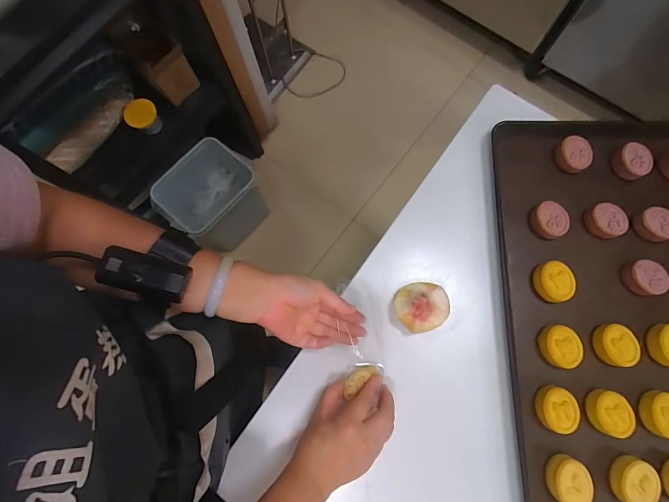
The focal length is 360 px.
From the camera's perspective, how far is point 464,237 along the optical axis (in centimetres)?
50.3

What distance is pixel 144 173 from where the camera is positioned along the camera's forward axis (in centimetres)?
121.5

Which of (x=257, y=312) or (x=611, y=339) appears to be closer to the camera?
(x=257, y=312)

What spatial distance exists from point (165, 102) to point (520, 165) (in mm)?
998

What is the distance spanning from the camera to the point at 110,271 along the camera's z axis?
1.002ft

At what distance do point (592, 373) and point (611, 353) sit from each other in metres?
0.04

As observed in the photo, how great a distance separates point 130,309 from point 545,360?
1.647 feet

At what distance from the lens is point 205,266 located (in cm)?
36.1

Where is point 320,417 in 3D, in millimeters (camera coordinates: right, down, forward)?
(-15, 183, 398)

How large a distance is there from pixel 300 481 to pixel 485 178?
0.45m

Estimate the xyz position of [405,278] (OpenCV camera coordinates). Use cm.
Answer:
(9.9, 3.9, 49.3)

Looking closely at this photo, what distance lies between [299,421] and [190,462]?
0.14m

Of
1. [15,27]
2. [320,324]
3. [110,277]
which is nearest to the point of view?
[110,277]

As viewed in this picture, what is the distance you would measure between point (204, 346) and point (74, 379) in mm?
169

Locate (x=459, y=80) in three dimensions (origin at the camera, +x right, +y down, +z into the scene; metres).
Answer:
(0.520, -0.706, 1.465)

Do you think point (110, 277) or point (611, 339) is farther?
point (611, 339)

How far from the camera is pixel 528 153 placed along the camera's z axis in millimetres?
517

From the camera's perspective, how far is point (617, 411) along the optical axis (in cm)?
42.0

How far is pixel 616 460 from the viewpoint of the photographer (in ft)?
1.42

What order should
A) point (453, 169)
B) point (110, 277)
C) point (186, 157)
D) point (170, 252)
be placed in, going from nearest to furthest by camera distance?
1. point (110, 277)
2. point (170, 252)
3. point (453, 169)
4. point (186, 157)

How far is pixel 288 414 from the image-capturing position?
455mm

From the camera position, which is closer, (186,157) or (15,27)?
(15,27)

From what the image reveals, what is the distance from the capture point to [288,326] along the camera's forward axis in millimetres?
396
